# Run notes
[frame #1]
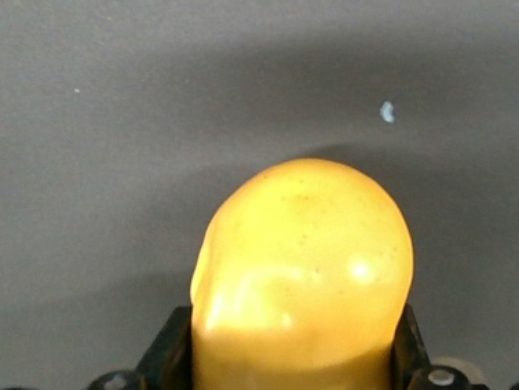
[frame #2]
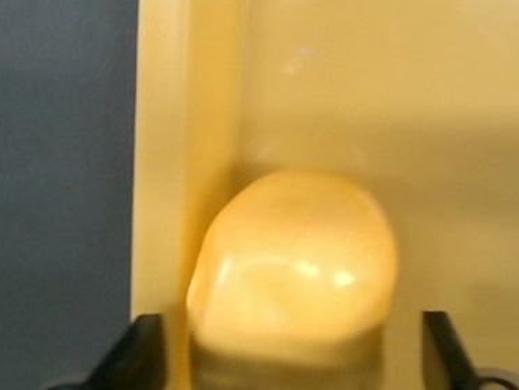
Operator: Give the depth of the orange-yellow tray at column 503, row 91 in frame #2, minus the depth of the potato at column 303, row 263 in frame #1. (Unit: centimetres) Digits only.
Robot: 4.6
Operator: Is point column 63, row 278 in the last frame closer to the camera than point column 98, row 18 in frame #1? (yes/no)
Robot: No.
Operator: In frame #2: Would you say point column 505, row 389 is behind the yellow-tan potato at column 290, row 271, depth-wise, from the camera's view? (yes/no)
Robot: No.
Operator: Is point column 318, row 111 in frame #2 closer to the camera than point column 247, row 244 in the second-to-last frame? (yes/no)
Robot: No.
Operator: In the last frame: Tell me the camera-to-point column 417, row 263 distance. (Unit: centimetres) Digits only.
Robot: 18.6
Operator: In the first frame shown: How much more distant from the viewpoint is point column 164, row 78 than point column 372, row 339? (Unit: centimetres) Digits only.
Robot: 4.6
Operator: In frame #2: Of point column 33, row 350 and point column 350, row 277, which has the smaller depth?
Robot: point column 350, row 277
